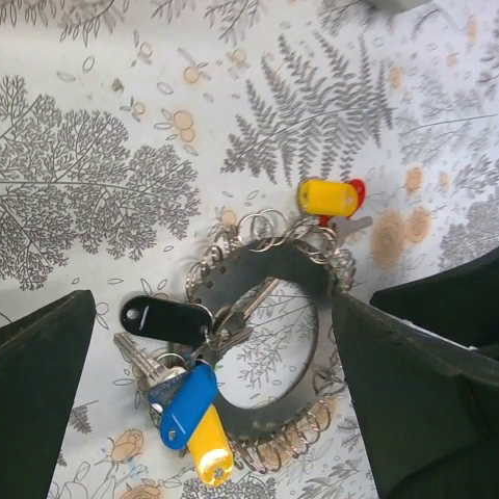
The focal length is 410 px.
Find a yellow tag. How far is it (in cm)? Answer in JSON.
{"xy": [210, 451], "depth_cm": 22.0}
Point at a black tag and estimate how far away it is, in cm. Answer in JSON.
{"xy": [146, 316], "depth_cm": 21.0}
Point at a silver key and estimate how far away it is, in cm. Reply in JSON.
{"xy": [157, 373], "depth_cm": 22.0}
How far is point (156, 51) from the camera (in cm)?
20.0
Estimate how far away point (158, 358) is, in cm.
22.3
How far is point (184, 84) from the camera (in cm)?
21.0
